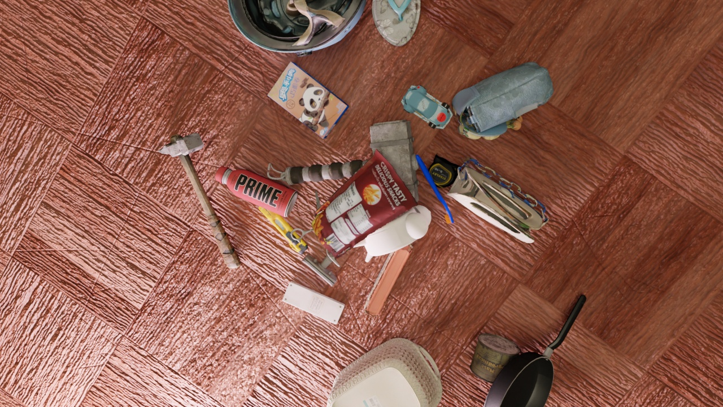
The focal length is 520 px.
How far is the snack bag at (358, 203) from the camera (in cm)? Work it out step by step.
Edge pixels: (314, 233), (398, 175)
True size ≈ 20.1 cm
Apparent size = √((398 − 314)² + (233 − 175)²) = 102 px
Depth = focal length × true size / apparent size = 520 × 20.1 / 102 = 102.5 cm
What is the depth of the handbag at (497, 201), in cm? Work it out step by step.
Edge pixels: (458, 168), (546, 223)
True size ≈ 20.1 cm
Apparent size = √((546 − 458)² + (223 − 168)²) = 104 px
Depth = focal length × true size / apparent size = 520 × 20.1 / 104 = 100.5 cm
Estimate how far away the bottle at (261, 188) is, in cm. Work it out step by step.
Edge pixels: (216, 172), (293, 206)
True size ≈ 18.3 cm
Apparent size = √((293 − 216)² + (206 − 172)²) = 84 px
Depth = focal length × true size / apparent size = 520 × 18.3 / 84 = 113.3 cm
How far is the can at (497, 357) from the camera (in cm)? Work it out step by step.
Edge pixels: (502, 336), (482, 379)
True size ≈ 10.1 cm
Apparent size = √((502 − 482)² + (379 − 336)²) = 47 px
Depth = focal length × true size / apparent size = 520 × 10.1 / 47 = 111.7 cm
